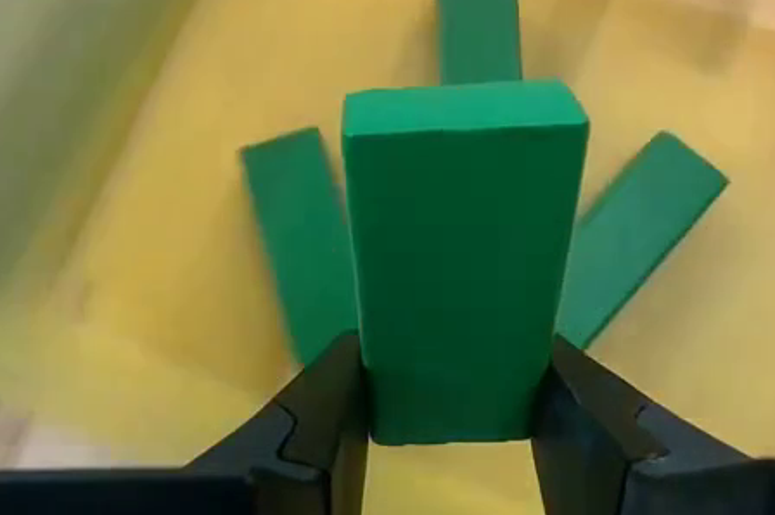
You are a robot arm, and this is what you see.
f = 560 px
What width must the gripper clear to close on the green block @ column 462, row 152?
=> Approx. 28 millimetres
What distance separates the green block @ column 462, row 152 from the camera?
=> Approx. 68 millimetres
